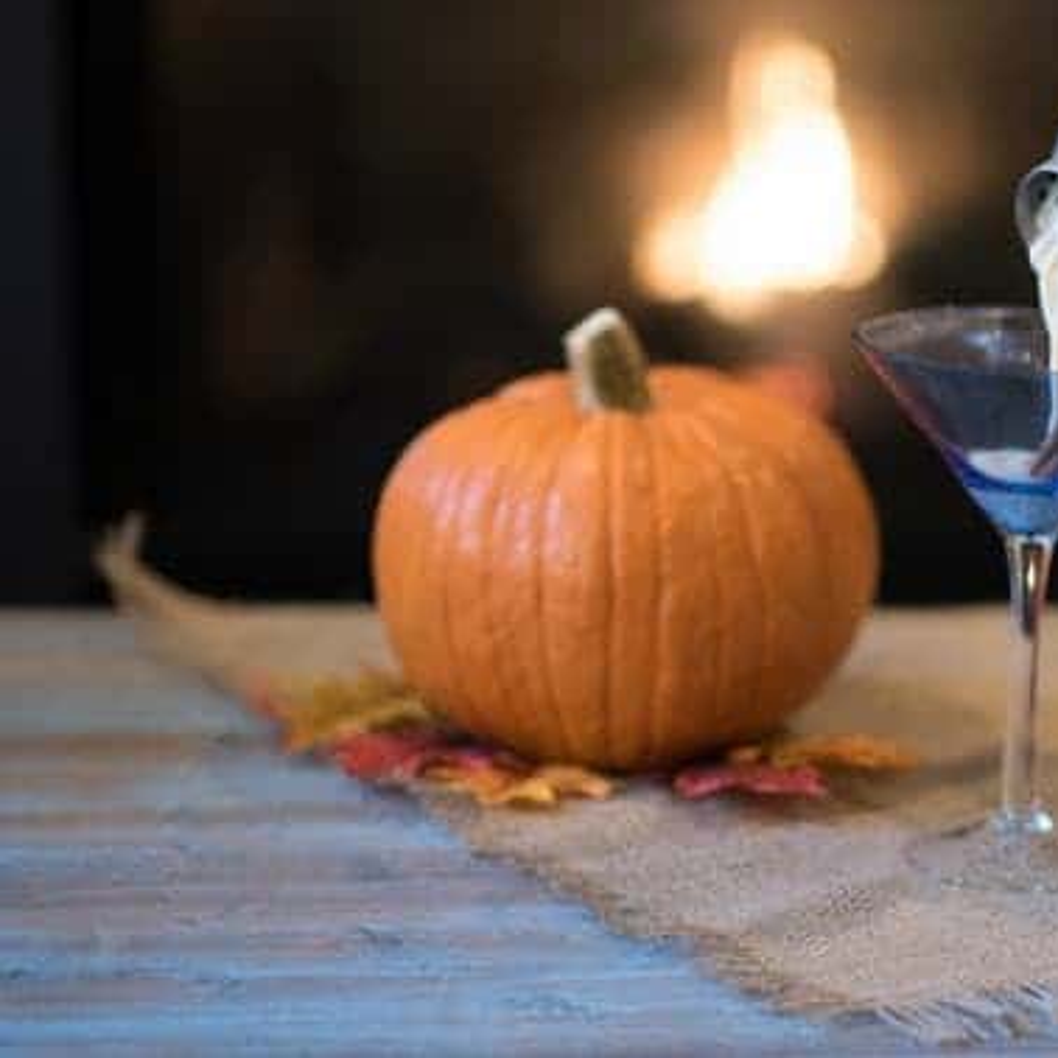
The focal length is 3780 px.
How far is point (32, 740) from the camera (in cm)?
134.2
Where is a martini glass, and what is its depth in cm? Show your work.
Pixel: (1028, 502)
Endpoints: (1017, 888), (1028, 312)
Span in pixels = sqrt((1028 - 1017)^2 + (888 - 312)^2) = 576 px
True span: about 18.6 cm
Distance from the camera = focal length * true span / span in pixels = 3780 * 18.6 / 576 = 122.1 cm
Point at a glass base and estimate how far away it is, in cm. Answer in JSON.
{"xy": [1017, 855], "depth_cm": 122.4}
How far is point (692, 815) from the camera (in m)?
1.270
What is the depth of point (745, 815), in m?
1.271
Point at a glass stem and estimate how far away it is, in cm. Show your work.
Pixel: (1025, 681)
Endpoints: (1023, 827), (1028, 535)
Span in pixels = sqrt((1028 - 1023)^2 + (827 - 535)^2) = 292 px
True span: about 9.6 cm
Distance from the camera = focal length * true span / span in pixels = 3780 * 9.6 / 292 = 124.3 cm
